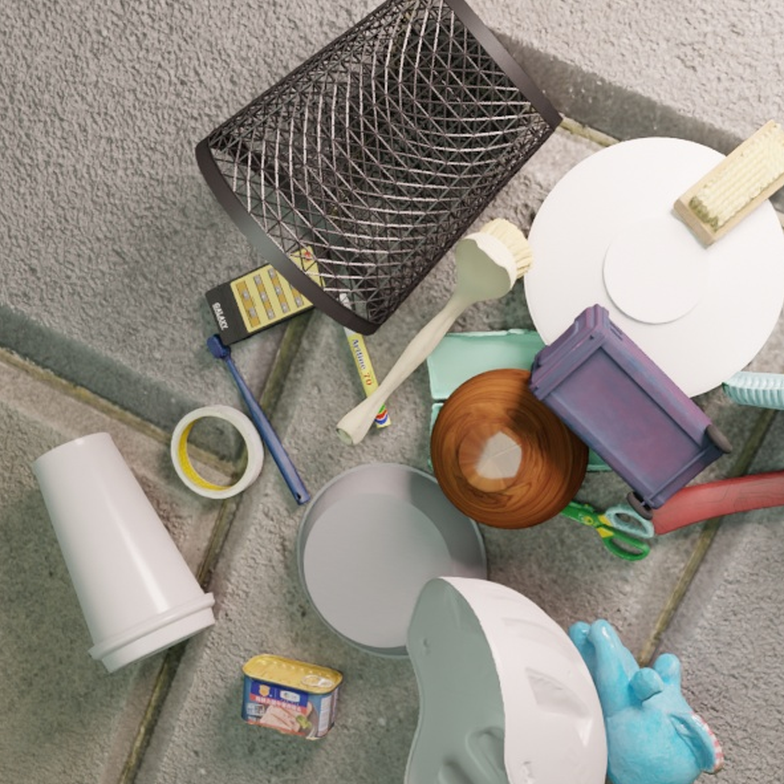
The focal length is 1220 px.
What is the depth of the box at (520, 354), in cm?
112.2
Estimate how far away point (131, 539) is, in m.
1.162
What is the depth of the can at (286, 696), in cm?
124.7
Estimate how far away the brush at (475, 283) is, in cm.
109.5
